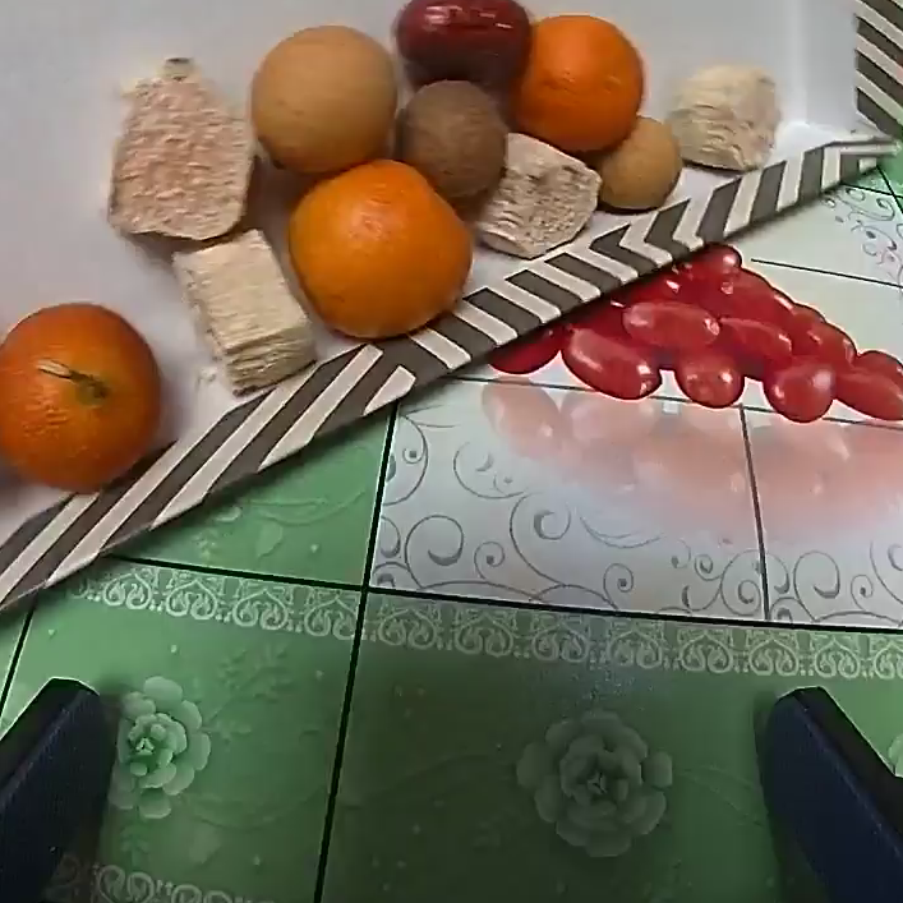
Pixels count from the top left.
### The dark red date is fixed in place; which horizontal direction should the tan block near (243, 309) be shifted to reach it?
Right

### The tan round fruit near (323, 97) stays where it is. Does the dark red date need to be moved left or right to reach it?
Left

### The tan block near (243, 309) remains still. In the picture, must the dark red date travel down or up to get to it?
Down

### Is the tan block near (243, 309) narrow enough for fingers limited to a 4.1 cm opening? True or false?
True

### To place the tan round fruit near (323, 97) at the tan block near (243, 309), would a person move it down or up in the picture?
Down

